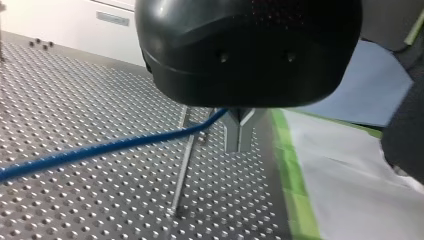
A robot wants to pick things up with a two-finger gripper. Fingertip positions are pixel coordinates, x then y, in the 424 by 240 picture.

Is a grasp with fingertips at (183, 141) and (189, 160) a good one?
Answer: No

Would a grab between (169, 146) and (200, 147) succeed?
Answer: Yes

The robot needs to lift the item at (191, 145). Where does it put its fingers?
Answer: [[171, 149], [201, 151]]

